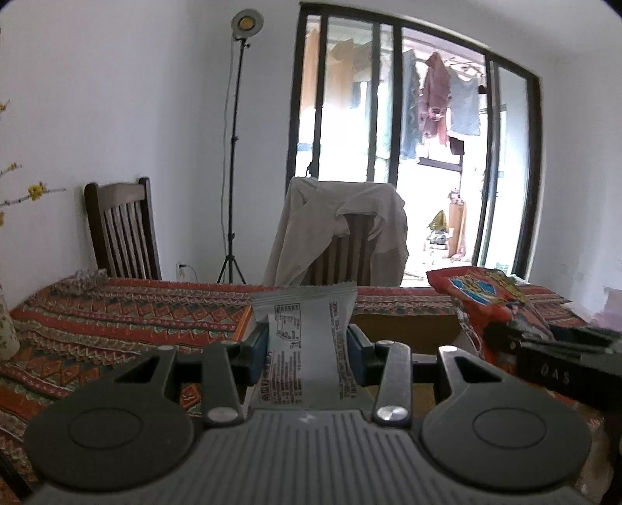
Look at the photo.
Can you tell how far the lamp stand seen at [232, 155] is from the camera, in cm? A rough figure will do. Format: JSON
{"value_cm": 157}
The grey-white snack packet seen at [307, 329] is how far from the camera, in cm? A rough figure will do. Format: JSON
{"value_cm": 14}
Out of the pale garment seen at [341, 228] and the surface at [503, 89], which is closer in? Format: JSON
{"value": "pale garment seen at [341, 228]"}
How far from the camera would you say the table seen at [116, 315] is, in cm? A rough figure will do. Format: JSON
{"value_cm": 44}
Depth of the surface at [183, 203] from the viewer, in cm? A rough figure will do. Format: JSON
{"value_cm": 153}
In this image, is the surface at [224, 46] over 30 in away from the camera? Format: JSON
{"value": true}
